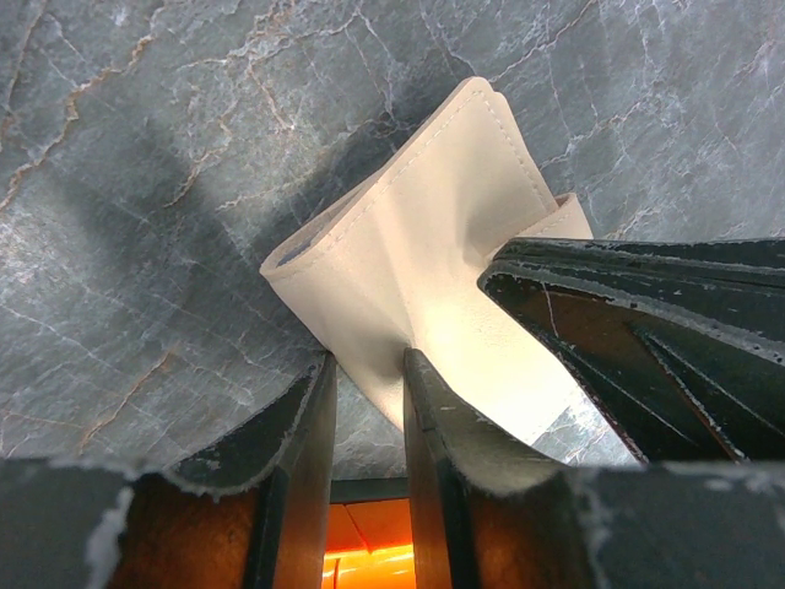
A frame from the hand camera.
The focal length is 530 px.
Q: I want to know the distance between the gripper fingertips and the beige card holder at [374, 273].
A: It's 1.2 inches.
